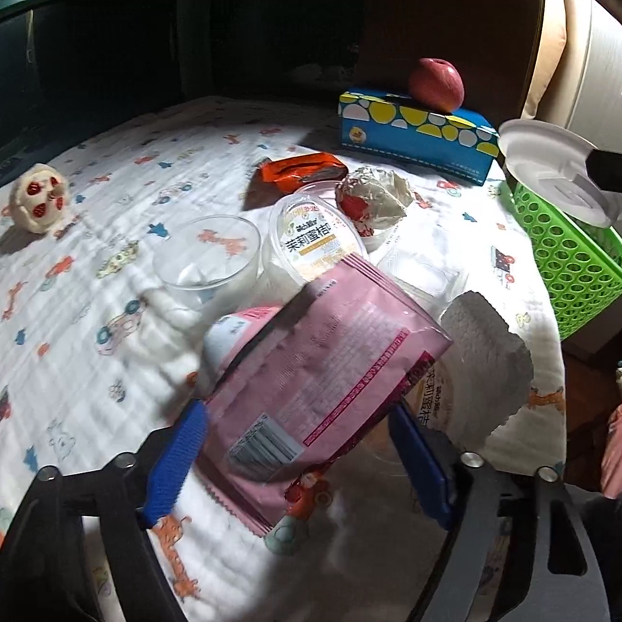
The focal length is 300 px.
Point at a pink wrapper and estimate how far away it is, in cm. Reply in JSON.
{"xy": [323, 372], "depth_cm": 10.4}
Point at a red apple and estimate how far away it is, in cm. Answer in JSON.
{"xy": [434, 95], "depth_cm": 25.9}
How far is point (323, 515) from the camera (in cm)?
12.2
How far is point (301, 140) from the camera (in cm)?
38.0
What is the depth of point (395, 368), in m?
0.099
